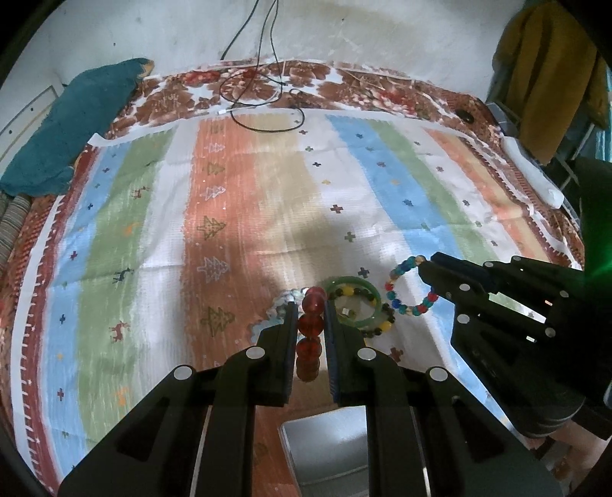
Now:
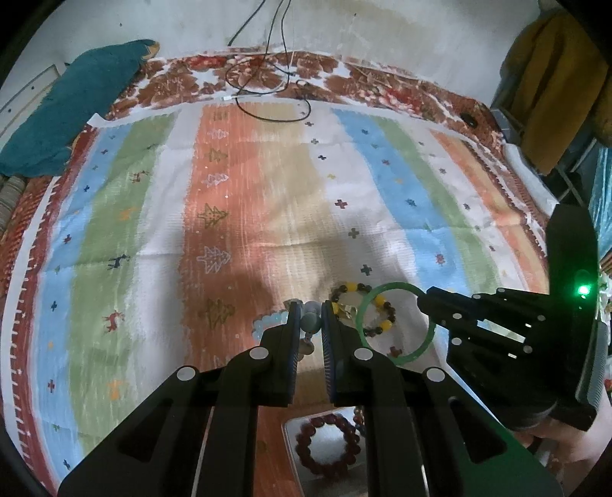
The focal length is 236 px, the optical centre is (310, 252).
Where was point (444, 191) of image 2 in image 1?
[442, 189]
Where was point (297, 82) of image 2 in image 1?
[291, 92]
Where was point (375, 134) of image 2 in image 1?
[370, 137]
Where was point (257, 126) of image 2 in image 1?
[252, 138]
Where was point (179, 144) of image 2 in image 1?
[177, 159]
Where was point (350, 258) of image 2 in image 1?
[347, 261]
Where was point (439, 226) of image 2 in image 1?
[437, 224]
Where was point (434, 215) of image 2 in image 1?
[432, 213]
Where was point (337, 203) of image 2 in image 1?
[333, 208]
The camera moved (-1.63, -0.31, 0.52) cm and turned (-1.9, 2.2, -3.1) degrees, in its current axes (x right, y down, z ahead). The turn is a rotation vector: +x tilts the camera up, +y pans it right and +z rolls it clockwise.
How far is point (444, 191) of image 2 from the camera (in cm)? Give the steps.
In image 1: (442, 189)
Lens distortion: too large to triangulate
Depth ≈ 44.8 cm
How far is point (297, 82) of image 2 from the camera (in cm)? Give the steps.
In image 1: (291, 92)
Lens distortion: too large to triangulate
Depth ≈ 57.0 cm
